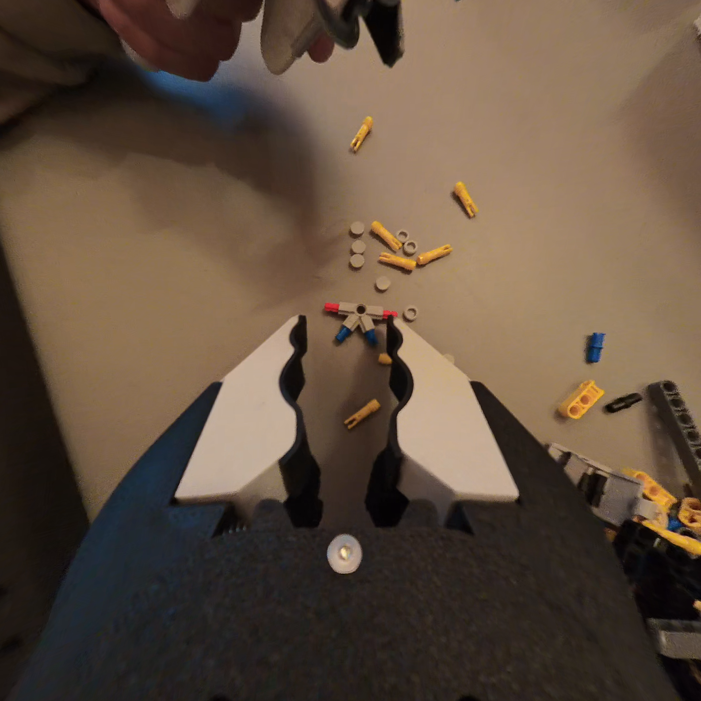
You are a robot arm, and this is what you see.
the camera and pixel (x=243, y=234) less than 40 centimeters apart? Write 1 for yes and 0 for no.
1
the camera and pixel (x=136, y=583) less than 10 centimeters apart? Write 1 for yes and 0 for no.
1
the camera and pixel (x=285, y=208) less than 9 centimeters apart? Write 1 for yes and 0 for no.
0
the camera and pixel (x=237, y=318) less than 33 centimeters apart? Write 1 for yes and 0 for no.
1
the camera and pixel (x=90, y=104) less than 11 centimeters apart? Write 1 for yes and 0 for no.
0
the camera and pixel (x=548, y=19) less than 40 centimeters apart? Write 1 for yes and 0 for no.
1
